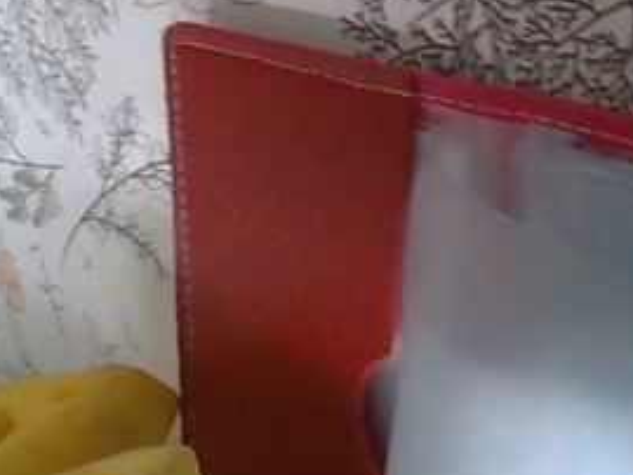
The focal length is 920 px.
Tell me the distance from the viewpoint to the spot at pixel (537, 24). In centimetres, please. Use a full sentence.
The distance from the camera to the spot at pixel (537, 24) is 11.0 cm.
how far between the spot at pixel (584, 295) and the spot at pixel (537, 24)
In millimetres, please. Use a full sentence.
In the real scene, the spot at pixel (584, 295) and the spot at pixel (537, 24) are separated by 34 mm, point to point.
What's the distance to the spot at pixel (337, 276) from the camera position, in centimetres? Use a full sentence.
In this image, the depth of the spot at pixel (337, 276) is roughly 14.2 cm.
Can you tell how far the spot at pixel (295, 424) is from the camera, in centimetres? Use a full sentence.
From the viewpoint of this photo, the spot at pixel (295, 424) is 16.2 cm away.
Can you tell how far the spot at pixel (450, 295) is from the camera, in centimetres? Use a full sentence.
The camera is separated from the spot at pixel (450, 295) by 12.4 cm.
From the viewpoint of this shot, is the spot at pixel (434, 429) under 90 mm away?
Nope.
